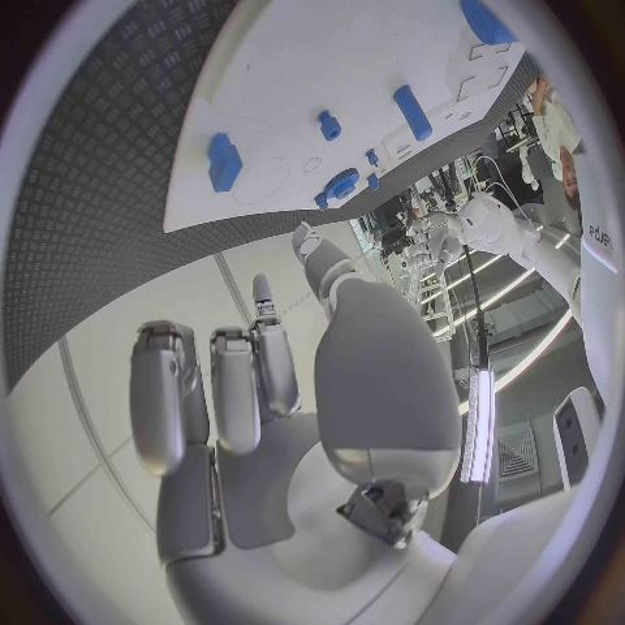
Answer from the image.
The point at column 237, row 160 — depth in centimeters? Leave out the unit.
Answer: 8.8
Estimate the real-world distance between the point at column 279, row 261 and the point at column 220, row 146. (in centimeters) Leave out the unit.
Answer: 123.0
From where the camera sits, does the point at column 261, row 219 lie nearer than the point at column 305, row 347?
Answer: yes
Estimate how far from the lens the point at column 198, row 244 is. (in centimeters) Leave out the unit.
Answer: 20.8
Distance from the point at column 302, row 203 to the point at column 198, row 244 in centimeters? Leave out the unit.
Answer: 17.9
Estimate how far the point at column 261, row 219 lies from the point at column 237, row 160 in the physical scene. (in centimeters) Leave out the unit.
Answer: 18.6
